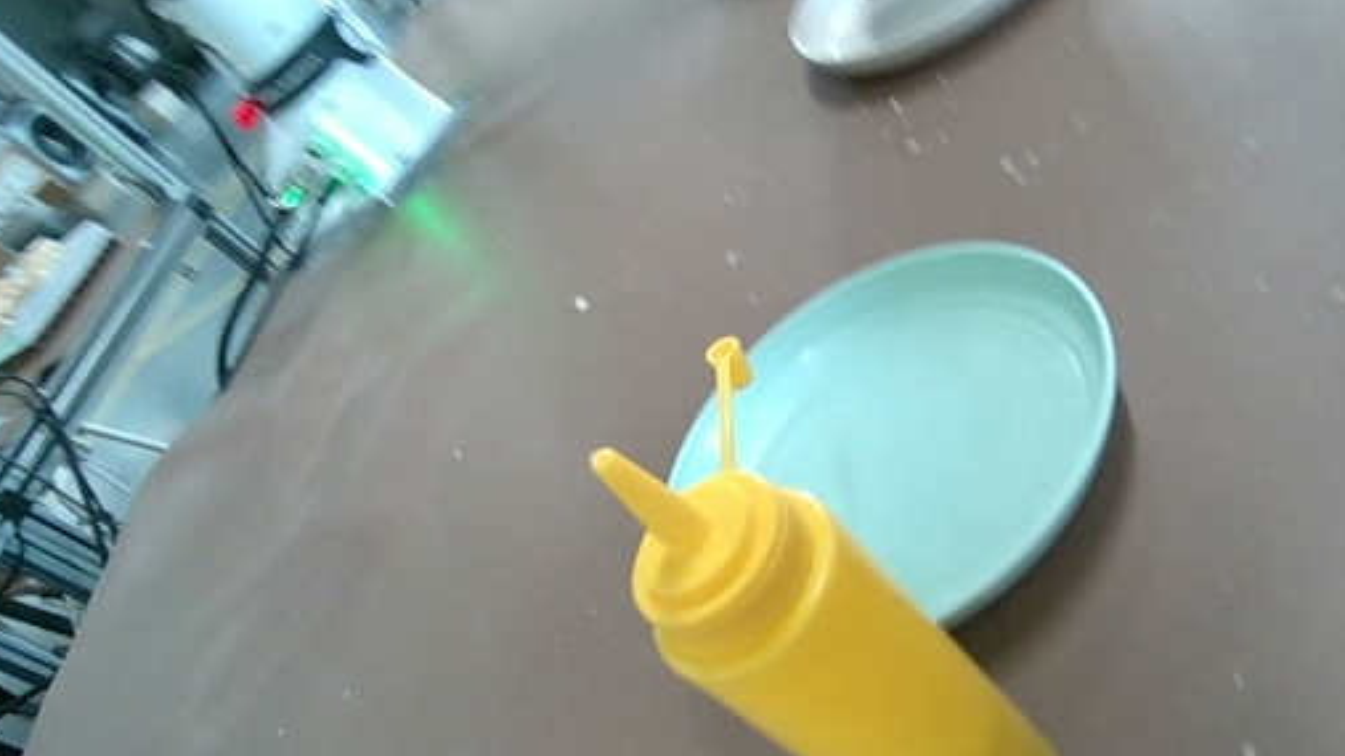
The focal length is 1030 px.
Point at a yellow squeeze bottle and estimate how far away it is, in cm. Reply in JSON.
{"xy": [765, 603], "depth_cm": 20.1}
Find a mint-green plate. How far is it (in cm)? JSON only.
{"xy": [935, 396], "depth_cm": 42.2}
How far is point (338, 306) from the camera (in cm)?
92.8
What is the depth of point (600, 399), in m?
0.58
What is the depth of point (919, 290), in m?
0.45
